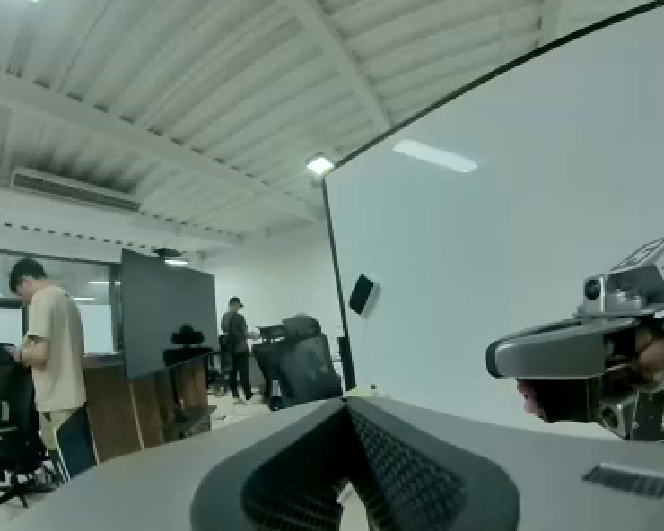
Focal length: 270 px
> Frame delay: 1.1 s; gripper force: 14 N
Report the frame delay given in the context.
1.1 s
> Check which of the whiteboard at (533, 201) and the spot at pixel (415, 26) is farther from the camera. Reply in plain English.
The spot at pixel (415, 26) is further away.
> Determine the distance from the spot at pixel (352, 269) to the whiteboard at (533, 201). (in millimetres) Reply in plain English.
It's about 522 millimeters.
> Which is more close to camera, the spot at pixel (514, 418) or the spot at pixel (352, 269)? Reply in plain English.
Should be the spot at pixel (514, 418).
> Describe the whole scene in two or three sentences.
Dark gripper fingers reach over a pale tabletop, with a large whiteboard behind it and another grey device held in a hand on the right. In the background, one person stands at the left near a big dark screen and another stands further back near an office chair. The ceiling is white and ribbed, with lights on.
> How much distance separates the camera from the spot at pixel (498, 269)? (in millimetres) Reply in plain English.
The depth is 525 millimeters.
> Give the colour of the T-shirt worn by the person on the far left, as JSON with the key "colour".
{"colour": "beige"}
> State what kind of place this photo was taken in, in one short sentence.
It was taken indoors, in a room that looks like an office or workshop.
